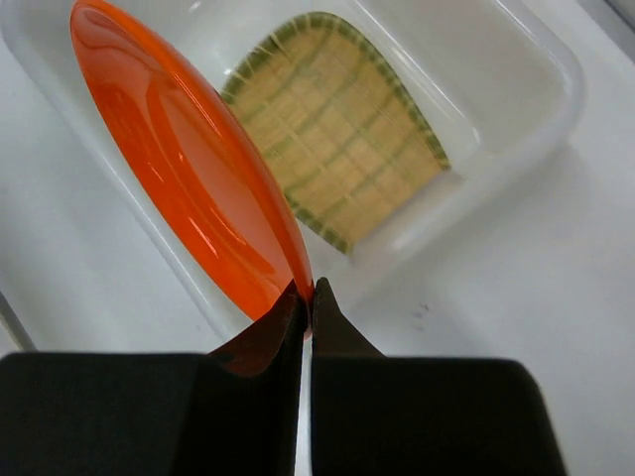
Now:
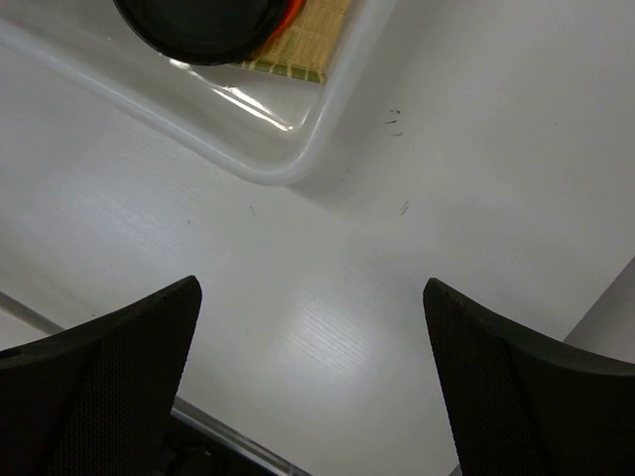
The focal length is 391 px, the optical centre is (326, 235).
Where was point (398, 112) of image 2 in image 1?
[424, 310]
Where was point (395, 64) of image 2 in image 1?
[436, 265]
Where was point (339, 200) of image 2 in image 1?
hidden
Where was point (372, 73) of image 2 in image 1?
[412, 265]
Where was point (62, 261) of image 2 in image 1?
[75, 315]
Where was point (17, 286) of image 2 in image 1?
[30, 319]
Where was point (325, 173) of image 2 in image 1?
hidden
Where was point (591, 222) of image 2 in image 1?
out of view
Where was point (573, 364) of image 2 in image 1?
on the gripper
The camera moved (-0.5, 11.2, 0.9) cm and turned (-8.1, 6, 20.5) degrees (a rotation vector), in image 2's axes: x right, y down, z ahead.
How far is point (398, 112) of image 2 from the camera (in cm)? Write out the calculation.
Match in image 1: (424, 310)
Lens distortion: small
Corrected for the turn = (424, 310) rotated by (8.1, -6, -20.5) degrees = (391, 223)
Disparity in y = 223 − 112 = 111 px
Pixels from centre = 223 − 235 = -12 px
Depth = (focal length × move down − pixels from centre × move ahead) / disparity = (391 × 11.2 − (-12) × 0.9) / 111 = (4379.2 − (-10.8)) / 111 = 4390 / 111 = 39.5 cm
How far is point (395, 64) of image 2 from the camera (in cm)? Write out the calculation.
Match in image 1: (436, 265)
Lens distortion: small
Corrected for the turn = (436, 265) rotated by (8.1, -6, -20.5) degrees = (388, 178)
Disparity in y = 178 − 64 = 114 px
Pixels from centre = 178 − 235 = -57 px
Depth = (focal length × move down − pixels from centre × move ahead) / disparity = (391 × 11.2 − (-57) × 0.9) / 114 = (4379.2 − (-51.3)) / 114 = 4430.5 / 114 = 38.9 cm
